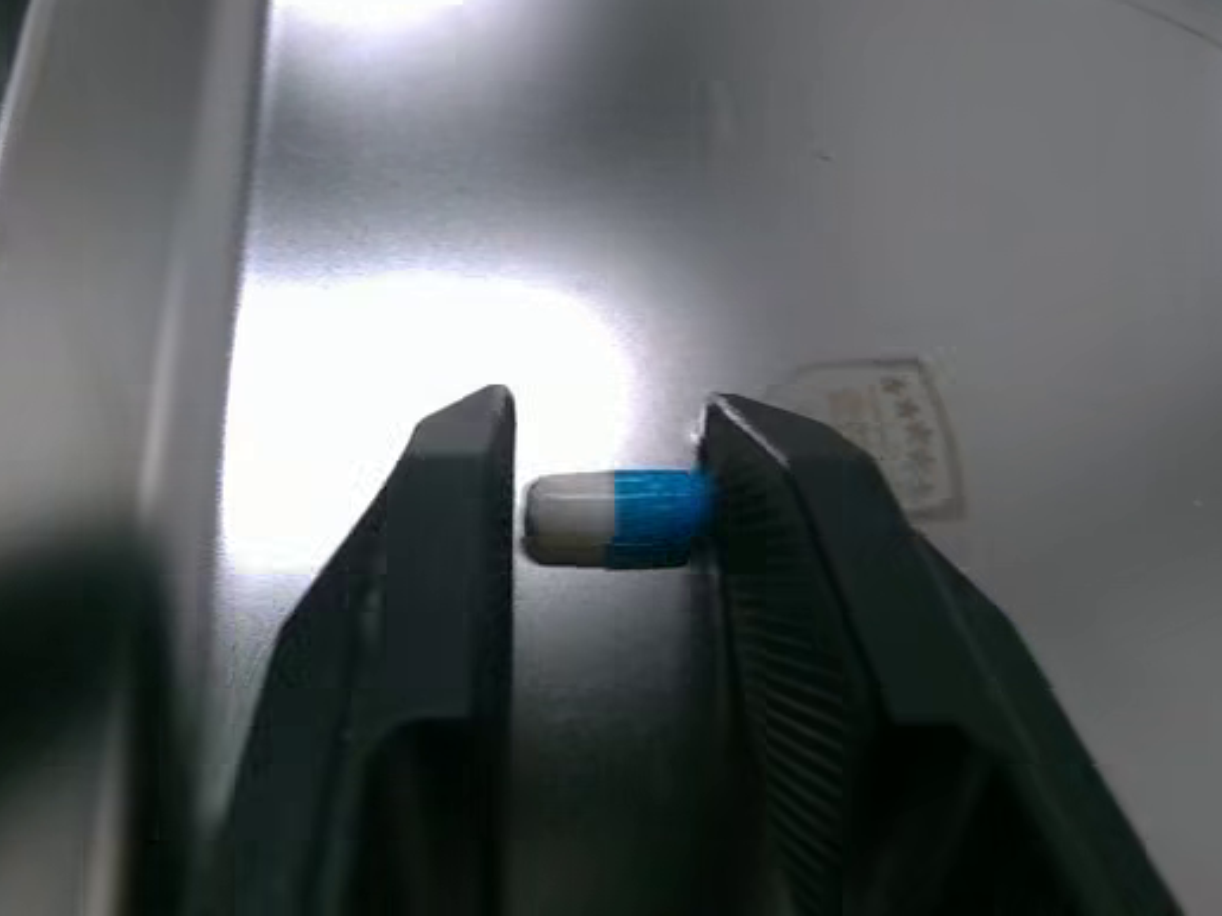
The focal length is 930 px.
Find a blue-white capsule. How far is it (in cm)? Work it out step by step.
Pixel: (611, 516)
Endpoints: (525, 518), (710, 518)
Apparent size = 710 − 525 = 185 px
Real size ≈ 1.9 cm
Distance = focal length × real size / apparent size = 930 × 1.9 / 185 = 9.6 cm
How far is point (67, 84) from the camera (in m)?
0.10
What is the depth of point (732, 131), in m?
0.13
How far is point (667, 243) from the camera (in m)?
0.12
